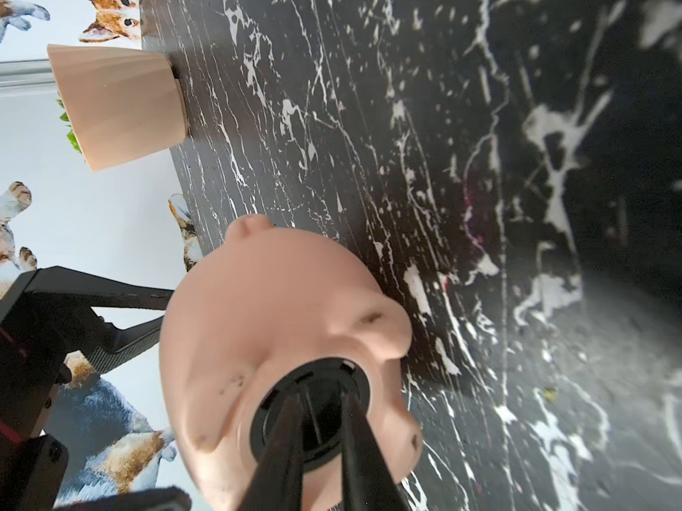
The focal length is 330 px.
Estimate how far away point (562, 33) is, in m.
0.073
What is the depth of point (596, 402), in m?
0.088
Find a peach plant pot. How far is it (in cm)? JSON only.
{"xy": [118, 84], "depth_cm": 36.3}
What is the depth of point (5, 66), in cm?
56.8
